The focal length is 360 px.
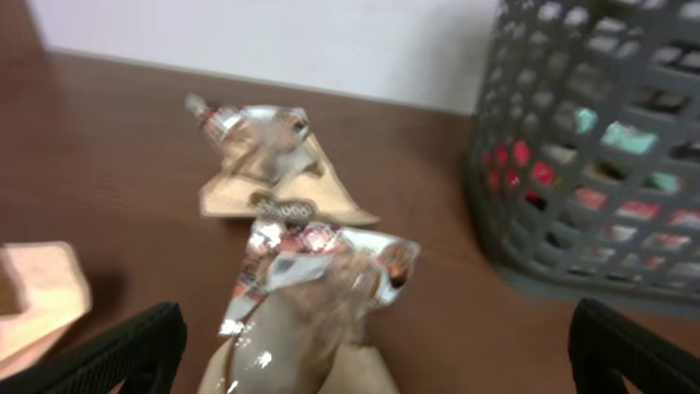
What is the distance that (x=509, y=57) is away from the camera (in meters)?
0.308

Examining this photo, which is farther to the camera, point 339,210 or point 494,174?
point 339,210

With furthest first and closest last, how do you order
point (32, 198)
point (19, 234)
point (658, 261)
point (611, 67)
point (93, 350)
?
1. point (32, 198)
2. point (19, 234)
3. point (658, 261)
4. point (611, 67)
5. point (93, 350)

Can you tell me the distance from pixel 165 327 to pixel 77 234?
28.8 centimetres

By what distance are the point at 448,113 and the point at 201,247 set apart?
0.455 m

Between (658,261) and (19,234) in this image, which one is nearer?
(658,261)

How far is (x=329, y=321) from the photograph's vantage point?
222mm

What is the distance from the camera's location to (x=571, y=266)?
269 millimetres

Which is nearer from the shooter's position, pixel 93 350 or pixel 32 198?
pixel 93 350

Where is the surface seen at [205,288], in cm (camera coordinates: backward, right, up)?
(-27.7, -11.5, -7.1)

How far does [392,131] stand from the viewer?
521mm

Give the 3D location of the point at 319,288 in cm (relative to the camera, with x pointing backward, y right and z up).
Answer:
(-24.9, -2.3, -6.4)

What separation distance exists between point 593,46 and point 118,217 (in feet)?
1.259

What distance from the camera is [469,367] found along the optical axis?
255 millimetres

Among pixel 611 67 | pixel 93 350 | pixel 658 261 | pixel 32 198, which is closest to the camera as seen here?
pixel 93 350

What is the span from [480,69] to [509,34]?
0.265 metres

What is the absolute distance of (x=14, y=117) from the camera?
428mm

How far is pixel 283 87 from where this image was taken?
1.965 ft

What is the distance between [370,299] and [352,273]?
0.070ft

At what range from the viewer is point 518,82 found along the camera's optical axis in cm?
28.1

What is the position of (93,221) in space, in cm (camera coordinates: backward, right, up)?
(-31.5, -23.2, -2.2)

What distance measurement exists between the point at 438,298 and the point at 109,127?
43.3 cm

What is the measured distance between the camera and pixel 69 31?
58.2cm
